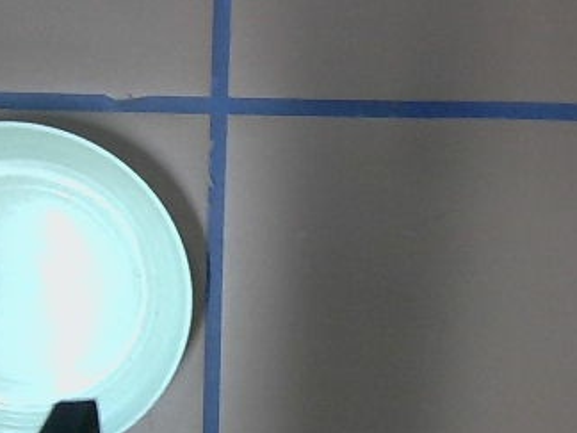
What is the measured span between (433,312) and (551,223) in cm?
9.0

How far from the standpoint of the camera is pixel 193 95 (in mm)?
476

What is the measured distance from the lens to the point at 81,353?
0.487 metres

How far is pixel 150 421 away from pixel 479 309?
0.214 metres

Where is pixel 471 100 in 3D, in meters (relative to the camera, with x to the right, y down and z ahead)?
(0.107, -0.068, 0.490)

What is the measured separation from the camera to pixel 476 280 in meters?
0.511

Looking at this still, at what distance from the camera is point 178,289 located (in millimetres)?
477

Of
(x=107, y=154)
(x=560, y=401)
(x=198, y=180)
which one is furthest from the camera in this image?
(x=560, y=401)

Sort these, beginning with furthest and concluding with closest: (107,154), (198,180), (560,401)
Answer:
1. (560,401)
2. (198,180)
3. (107,154)

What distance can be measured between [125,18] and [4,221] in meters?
0.132

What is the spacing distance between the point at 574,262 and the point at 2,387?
35.1cm

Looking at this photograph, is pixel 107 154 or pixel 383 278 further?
pixel 383 278

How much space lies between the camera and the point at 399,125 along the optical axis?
489 mm

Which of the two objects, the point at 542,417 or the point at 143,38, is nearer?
the point at 143,38

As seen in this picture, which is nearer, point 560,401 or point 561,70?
point 561,70

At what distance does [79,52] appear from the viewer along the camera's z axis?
461mm

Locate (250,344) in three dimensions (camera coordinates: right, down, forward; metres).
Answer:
(-0.023, 0.078, 0.508)

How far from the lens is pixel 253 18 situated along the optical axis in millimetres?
469

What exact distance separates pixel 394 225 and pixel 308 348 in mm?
92

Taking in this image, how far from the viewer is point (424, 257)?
0.506 m

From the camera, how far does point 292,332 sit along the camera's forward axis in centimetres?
51.2

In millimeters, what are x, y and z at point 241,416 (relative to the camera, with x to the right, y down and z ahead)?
(-29, 124, 517)

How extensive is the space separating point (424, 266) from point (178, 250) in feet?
0.493
